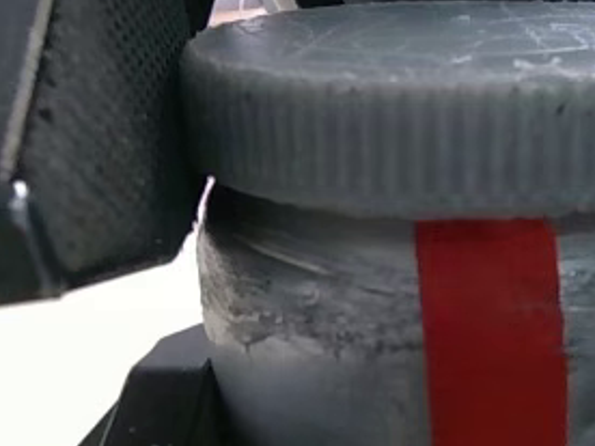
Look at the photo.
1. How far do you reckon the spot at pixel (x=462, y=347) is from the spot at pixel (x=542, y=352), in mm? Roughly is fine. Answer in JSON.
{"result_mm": 6}
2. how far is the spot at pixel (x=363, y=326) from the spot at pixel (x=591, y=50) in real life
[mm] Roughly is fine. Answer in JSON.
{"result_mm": 26}
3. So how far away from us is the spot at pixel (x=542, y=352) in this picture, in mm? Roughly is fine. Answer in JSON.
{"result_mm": 58}
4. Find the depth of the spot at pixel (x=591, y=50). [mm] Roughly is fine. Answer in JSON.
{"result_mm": 61}
